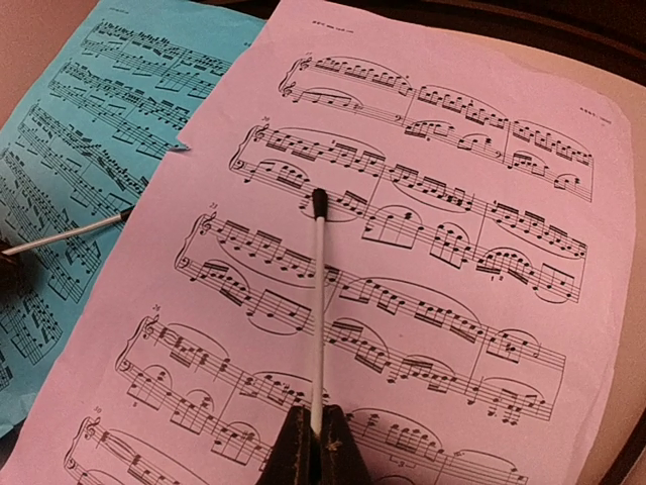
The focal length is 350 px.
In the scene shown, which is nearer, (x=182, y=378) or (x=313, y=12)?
(x=182, y=378)

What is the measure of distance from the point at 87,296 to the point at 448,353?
0.148m

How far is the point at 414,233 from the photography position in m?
0.122

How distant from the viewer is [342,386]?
106mm

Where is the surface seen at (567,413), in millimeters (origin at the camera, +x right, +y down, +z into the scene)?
(92, 61, 91)

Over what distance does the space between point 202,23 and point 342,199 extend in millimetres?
152

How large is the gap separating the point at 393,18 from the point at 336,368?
179 mm

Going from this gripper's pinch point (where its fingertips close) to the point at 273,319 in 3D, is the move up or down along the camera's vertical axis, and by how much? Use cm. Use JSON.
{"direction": "up", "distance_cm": 2.6}

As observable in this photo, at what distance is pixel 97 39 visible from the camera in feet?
0.630

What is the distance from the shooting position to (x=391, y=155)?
0.443ft

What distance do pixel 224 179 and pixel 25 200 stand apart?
0.454ft

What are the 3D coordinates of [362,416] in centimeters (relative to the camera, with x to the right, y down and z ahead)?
(1.6, 5.6, 10.1)

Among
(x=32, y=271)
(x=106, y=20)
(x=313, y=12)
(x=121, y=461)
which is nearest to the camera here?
(x=121, y=461)

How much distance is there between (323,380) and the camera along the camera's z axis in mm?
106

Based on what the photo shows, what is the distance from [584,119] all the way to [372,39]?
0.118 meters

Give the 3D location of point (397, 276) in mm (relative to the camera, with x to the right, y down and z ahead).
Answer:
(29, 11, 118)

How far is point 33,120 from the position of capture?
180 mm

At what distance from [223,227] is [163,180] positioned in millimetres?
41

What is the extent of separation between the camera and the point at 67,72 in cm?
18.9

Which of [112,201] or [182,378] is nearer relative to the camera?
[182,378]

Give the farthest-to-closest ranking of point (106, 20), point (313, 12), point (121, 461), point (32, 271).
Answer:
point (106, 20)
point (313, 12)
point (32, 271)
point (121, 461)

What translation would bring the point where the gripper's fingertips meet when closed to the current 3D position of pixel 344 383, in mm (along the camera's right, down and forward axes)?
(10, -6, 13)

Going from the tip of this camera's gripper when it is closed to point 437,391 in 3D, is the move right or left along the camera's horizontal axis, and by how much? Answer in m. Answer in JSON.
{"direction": "right", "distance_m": 0.040}

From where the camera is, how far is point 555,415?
91mm

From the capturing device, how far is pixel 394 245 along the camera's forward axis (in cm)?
12.2

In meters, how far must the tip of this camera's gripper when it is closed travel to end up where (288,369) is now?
0.021
